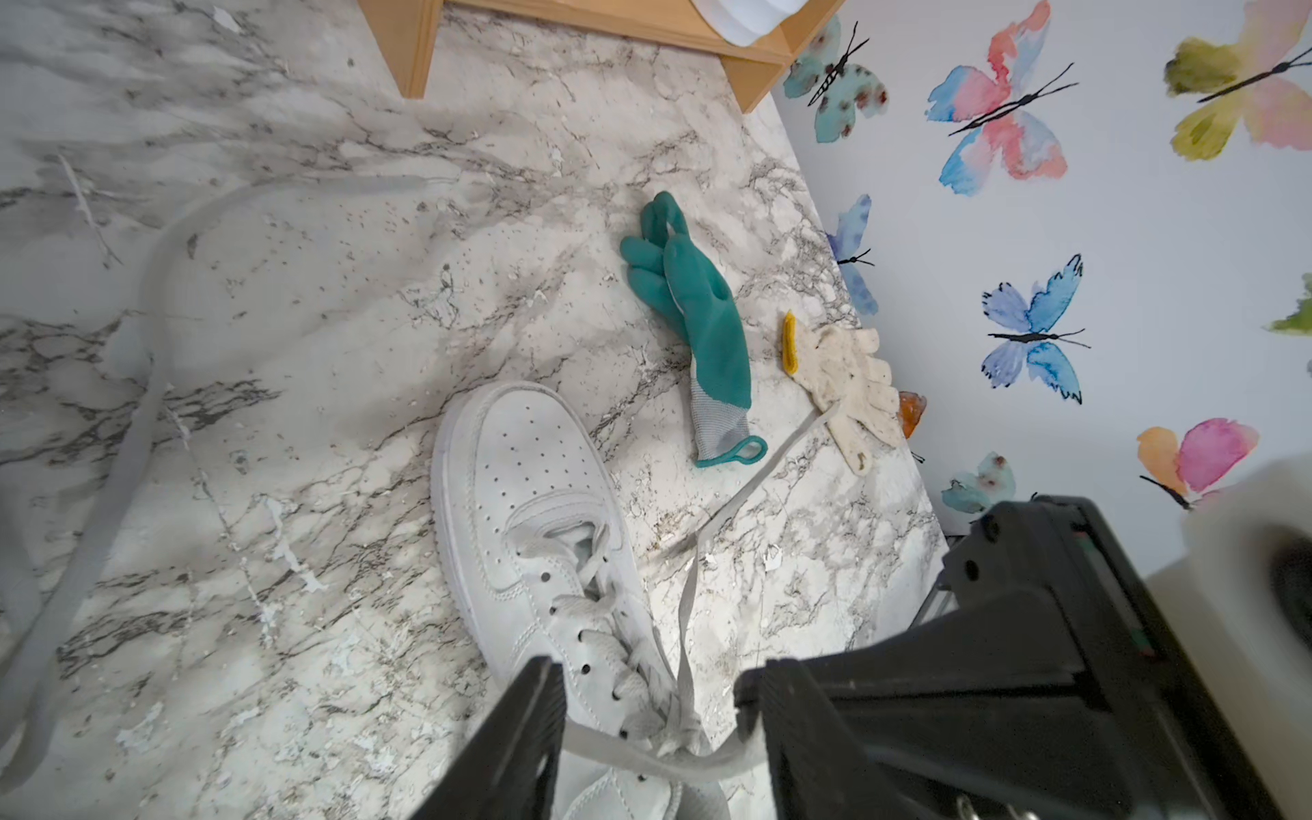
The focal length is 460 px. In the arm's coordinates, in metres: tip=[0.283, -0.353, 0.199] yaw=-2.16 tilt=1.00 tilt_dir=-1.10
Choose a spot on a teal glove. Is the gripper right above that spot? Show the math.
Teal glove: at (699, 318)
Going straight down, the gripper lands at: (439, 632)
Offset right in the image: about 0.139 m
Offset up in the image: about 0.199 m
Image right, in the arm's axes = (cos(yaw), sin(yaw)) = (cos(-2.16), sin(-2.16)) = (-0.556, -0.831)
Image up, in the arm's axes = (-sin(yaw), cos(yaw)) = (0.831, -0.556)
Move = offset right * image right + offset up * image up = 0.139 * (-0.556, -0.831) + 0.199 * (0.831, -0.556) = (0.088, -0.226) m
Goal = tip + move = (0.283, -0.353) + (0.088, -0.226) = (0.371, -0.579) m
Length of the move = sqrt(0.088^2 + (-0.226)^2) = 0.243 m
Lined up (within 0.02 m)? 0.243 >= 0.02, so no
